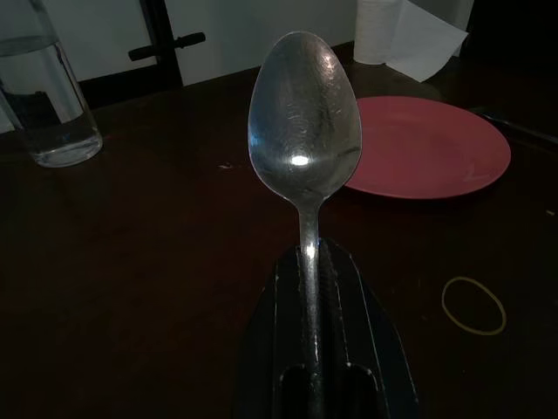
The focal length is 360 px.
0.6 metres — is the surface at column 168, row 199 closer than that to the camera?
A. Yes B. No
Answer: A
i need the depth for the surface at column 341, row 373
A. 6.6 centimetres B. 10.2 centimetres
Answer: A
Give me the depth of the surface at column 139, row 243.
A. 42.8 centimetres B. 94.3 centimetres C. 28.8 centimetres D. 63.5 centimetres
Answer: C
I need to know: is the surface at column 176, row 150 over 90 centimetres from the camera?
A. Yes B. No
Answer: B
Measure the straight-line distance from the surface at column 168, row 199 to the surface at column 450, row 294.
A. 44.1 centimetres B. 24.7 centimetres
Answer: B
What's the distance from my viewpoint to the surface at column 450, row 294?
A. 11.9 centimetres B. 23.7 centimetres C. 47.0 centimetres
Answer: B
